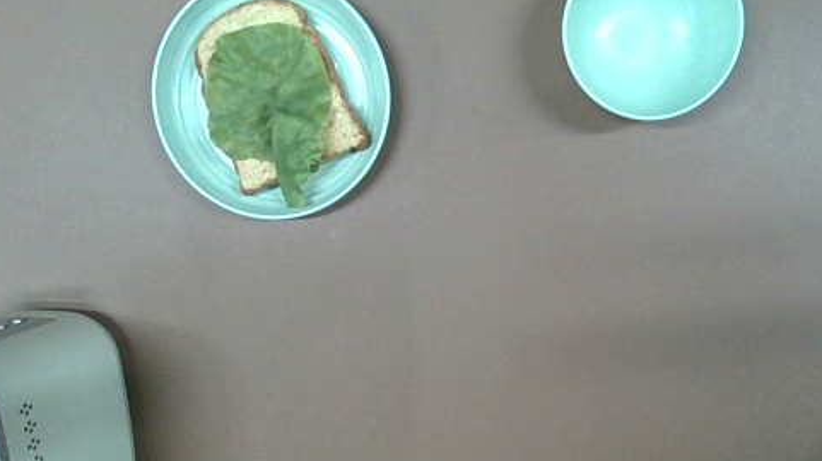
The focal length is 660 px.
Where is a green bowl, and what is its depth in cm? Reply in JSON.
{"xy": [655, 9], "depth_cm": 52.9}
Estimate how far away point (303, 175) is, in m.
0.540
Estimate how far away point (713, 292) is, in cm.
57.7
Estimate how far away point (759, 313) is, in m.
0.578
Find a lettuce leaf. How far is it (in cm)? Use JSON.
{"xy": [267, 82], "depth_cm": 53.2}
